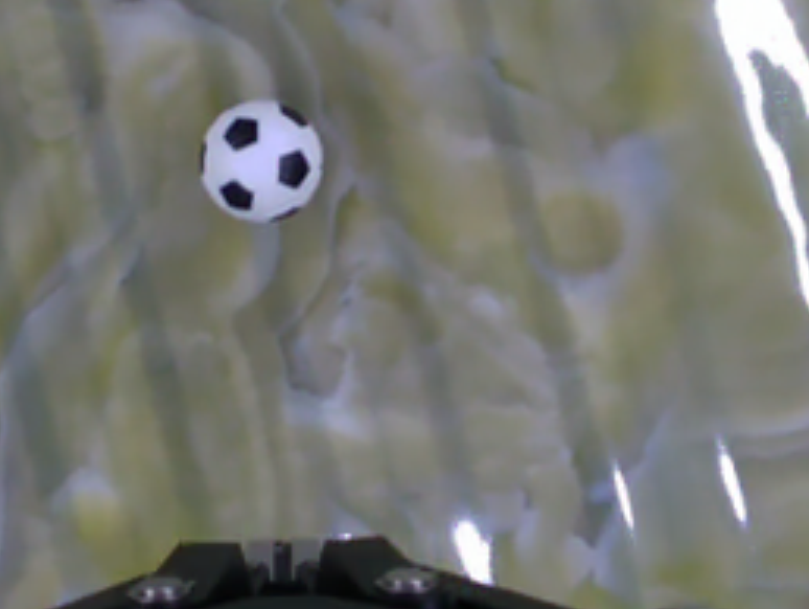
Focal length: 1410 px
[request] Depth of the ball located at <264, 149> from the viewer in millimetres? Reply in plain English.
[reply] Close to 395 millimeters.
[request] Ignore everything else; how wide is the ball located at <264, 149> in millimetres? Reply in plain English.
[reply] It's about 34 millimeters across.
